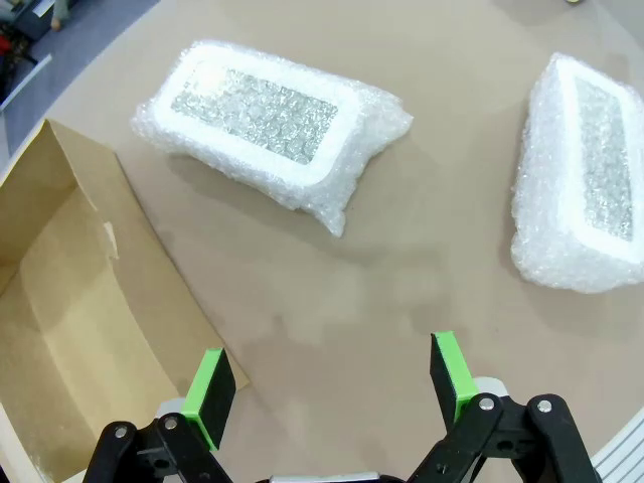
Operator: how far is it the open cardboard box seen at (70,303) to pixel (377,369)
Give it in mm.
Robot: About 279 millimeters, straight-line.
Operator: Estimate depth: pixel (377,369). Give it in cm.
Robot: Roughly 23.8 centimeters from the viewpoint.
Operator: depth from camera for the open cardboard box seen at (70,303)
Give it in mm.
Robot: Depth: 282 millimeters.
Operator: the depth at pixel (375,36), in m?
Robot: 0.263 meters or so.
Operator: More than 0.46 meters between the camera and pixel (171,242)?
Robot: no
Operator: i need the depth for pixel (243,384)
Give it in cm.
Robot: It's roughly 24.3 centimeters from the lens.
